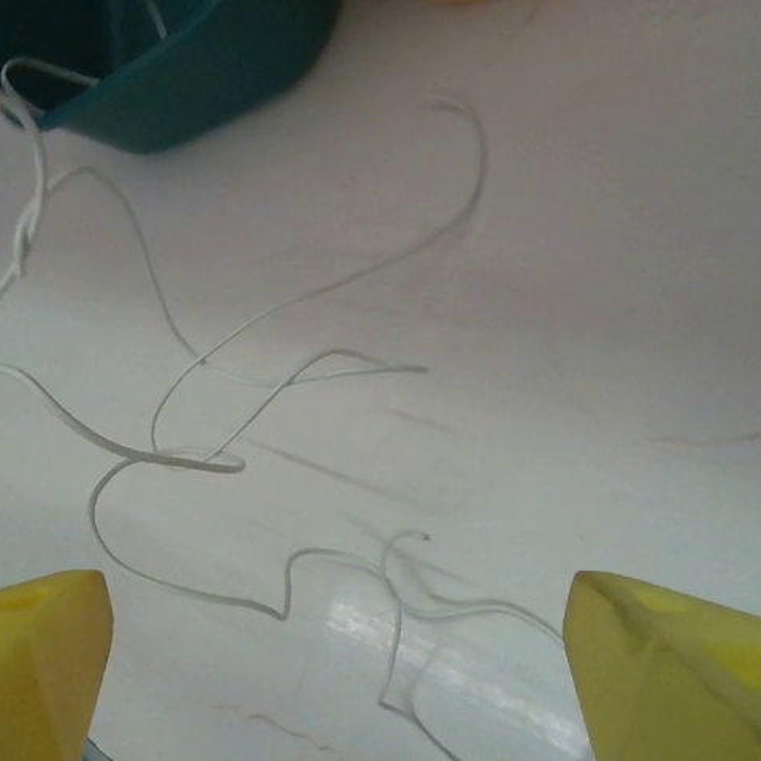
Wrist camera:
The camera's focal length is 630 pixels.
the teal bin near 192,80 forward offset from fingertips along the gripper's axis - 19.7 cm
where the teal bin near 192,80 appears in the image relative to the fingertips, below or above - above
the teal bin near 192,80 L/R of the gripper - left
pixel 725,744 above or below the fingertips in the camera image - below
